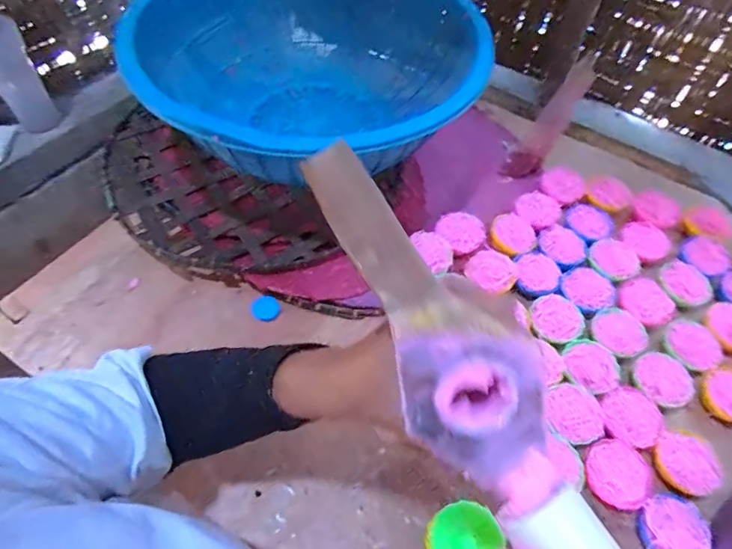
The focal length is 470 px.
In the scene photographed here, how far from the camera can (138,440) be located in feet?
1.053

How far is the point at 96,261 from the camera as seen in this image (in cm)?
56.1

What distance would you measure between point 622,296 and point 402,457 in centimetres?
32.7

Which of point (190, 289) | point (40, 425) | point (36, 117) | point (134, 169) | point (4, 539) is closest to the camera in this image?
point (4, 539)

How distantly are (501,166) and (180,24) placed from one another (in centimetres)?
48.7

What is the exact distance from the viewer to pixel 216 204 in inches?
23.56

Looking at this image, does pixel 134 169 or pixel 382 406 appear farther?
pixel 134 169

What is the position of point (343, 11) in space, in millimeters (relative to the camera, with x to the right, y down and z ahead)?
(-34, -406, 719)

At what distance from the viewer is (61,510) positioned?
23.5cm

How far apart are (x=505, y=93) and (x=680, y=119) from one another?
0.975 feet

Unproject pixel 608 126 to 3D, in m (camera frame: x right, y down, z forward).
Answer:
(0.428, -0.261, 0.821)

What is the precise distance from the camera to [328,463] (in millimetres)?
462

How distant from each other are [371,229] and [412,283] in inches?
1.25

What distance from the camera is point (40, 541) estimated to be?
21.8cm

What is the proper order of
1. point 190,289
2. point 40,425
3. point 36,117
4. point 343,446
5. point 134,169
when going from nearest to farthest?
point 40,425, point 343,446, point 190,289, point 134,169, point 36,117

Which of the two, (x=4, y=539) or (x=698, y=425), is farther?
(x=698, y=425)

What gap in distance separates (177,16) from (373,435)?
57.8 cm

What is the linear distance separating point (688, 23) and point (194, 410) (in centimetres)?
88.0

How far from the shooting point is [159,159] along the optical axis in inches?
24.58

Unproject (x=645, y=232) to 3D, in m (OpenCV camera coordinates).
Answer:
(0.372, -0.056, 0.621)

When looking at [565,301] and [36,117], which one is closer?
[565,301]

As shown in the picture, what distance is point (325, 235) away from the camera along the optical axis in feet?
1.911

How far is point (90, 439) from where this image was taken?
286 mm
